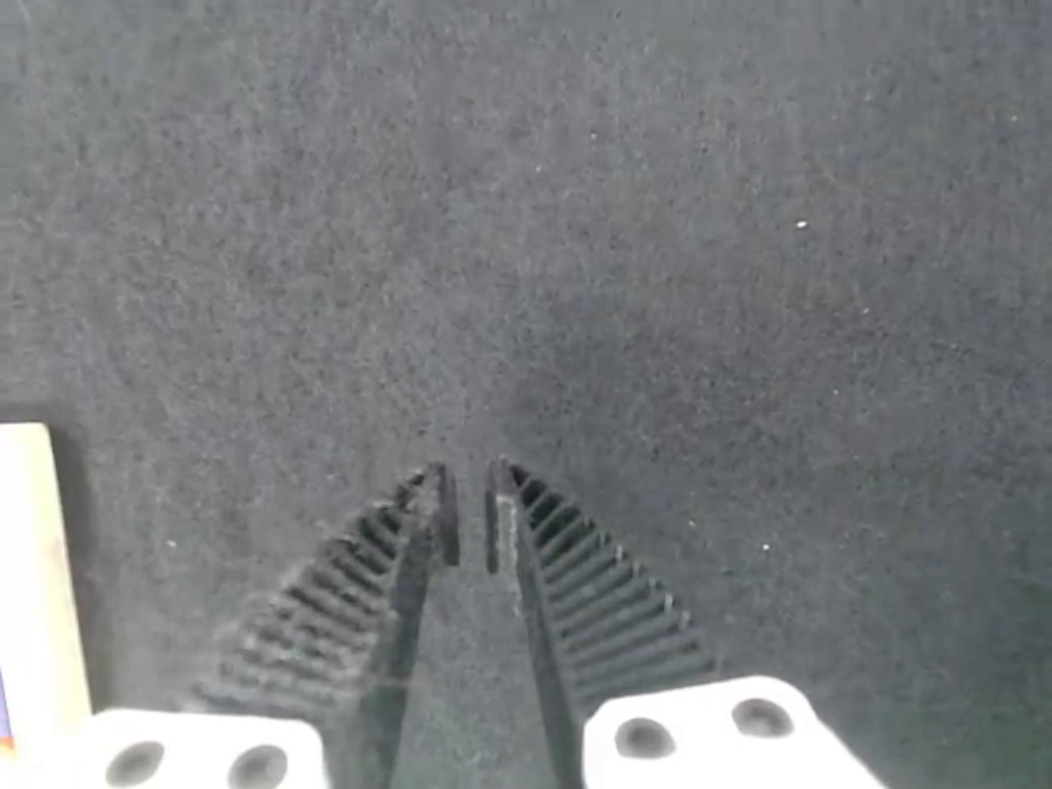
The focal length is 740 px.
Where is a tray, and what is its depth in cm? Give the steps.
Position in the image: (25, 576)
Endpoints: (46, 426), (46, 738)
Size in the image = 738 - 426 = 312 px
Real size ≈ 5.9 cm
Distance = focal length · real size / size in the image = 740 · 5.9 / 312 = 14.0 cm
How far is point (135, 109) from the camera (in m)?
0.137
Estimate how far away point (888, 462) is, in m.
0.142
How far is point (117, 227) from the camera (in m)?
0.140
